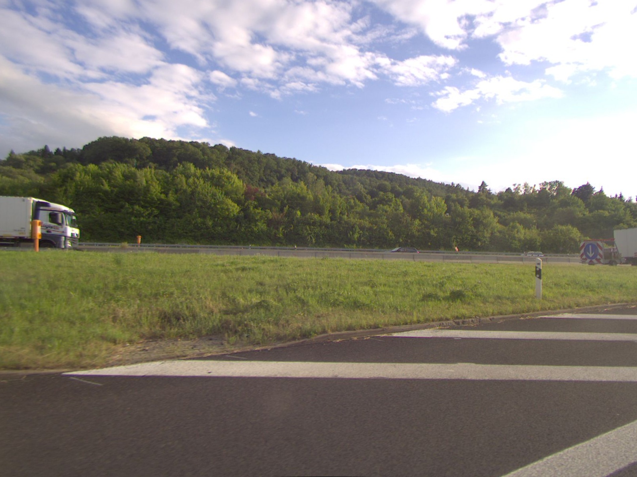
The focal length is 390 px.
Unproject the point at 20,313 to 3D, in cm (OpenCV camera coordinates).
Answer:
(-448, 108, 597)

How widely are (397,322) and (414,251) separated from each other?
3488 centimetres

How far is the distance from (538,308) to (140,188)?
6653 cm

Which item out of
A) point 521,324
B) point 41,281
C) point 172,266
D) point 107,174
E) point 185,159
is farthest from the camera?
point 185,159

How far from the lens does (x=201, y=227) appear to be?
65.0 metres

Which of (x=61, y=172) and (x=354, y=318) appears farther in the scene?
(x=61, y=172)

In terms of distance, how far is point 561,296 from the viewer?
9337mm

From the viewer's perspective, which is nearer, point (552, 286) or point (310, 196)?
point (552, 286)

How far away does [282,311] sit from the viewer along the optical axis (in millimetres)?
6703

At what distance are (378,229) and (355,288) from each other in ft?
222

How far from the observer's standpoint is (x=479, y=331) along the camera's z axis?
6361mm

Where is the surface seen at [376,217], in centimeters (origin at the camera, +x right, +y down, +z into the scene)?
(1150, -400, 7755)

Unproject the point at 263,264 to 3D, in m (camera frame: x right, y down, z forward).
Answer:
(-1.68, 0.77, 12.08)

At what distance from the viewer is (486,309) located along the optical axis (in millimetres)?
7696

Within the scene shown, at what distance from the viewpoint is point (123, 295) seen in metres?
7.53

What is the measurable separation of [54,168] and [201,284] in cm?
7213

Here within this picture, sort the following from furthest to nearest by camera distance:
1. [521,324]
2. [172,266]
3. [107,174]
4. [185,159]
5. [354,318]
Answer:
[185,159] > [107,174] > [172,266] > [521,324] > [354,318]

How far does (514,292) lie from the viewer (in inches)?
371

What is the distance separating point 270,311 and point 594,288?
9.65 m

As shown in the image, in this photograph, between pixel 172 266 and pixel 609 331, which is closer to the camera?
pixel 609 331

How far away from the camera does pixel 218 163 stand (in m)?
76.5

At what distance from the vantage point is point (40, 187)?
67264mm

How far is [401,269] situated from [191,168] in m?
67.8
